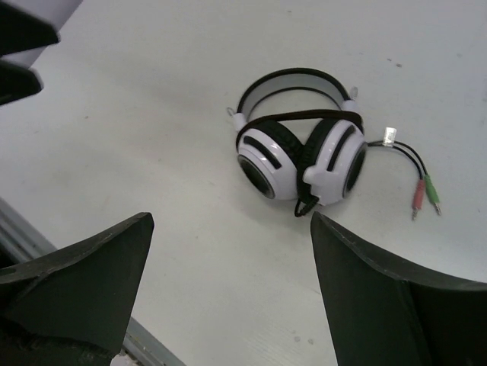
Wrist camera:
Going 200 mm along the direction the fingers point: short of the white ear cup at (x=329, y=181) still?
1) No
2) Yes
1

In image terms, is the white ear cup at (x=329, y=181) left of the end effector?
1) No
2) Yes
1

